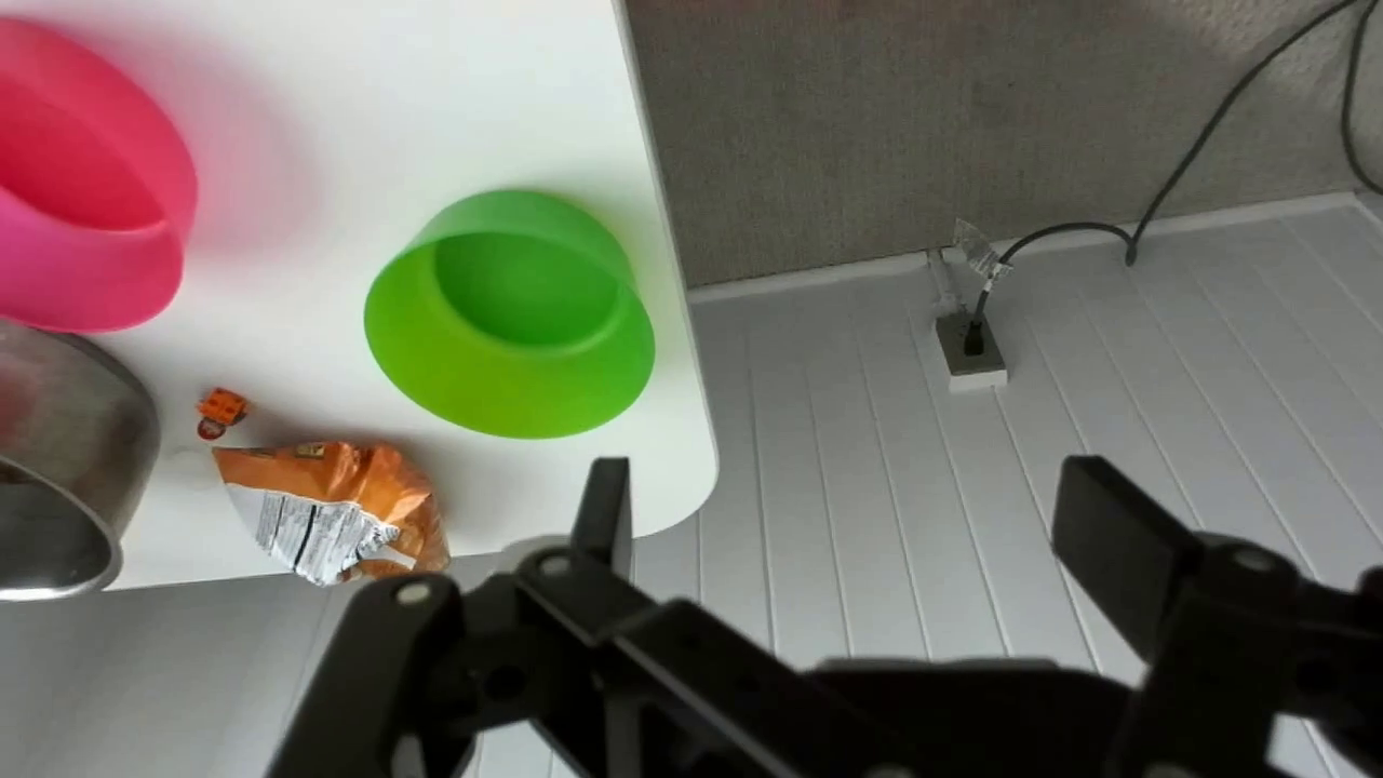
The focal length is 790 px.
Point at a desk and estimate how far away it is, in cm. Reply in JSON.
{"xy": [487, 98], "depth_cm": 29.9}
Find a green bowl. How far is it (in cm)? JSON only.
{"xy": [524, 314], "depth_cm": 37.7}
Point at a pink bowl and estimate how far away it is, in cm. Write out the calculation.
Pixel: (82, 179)
Endpoints: (99, 55), (99, 332)
Size in the image = 332 - 55 = 277 px
Actual size: about 10.6 cm
Distance = focal length * actual size / size in the image = 790 * 10.6 / 277 = 30.2 cm
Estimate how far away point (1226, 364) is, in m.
1.06
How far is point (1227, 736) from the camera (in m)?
0.07
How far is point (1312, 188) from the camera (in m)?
1.22
